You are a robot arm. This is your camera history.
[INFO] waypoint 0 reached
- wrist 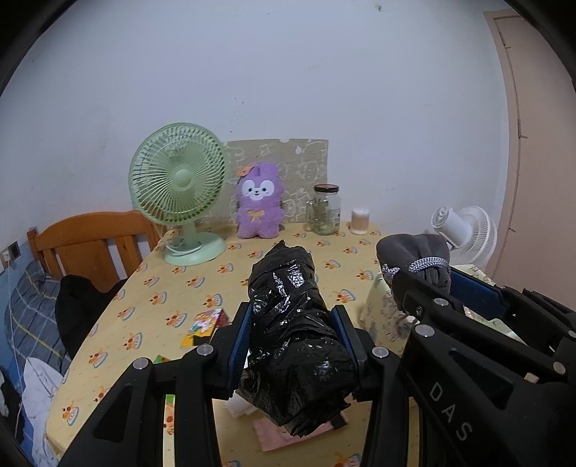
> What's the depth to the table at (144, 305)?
about 35 centimeters
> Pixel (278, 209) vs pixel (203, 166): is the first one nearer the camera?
no
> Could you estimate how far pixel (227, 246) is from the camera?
about 59 centimeters
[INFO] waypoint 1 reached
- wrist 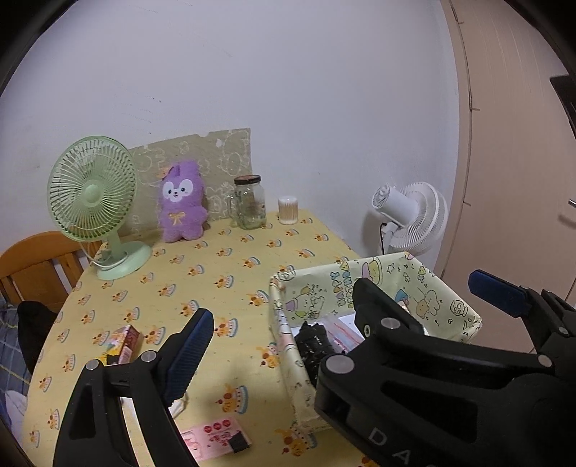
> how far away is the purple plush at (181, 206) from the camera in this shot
about 52 centimeters
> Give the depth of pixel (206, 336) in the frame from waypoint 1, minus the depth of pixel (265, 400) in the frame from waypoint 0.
3 centimeters
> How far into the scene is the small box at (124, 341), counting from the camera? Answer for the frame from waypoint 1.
about 22 centimeters
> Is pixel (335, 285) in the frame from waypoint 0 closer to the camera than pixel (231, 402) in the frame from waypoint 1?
no
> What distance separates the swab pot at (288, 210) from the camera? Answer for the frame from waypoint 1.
about 61 centimeters
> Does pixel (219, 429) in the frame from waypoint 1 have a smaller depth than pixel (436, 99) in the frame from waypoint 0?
yes
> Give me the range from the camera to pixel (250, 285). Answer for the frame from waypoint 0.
about 12 centimeters
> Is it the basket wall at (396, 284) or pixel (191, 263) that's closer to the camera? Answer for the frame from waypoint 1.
the basket wall at (396, 284)
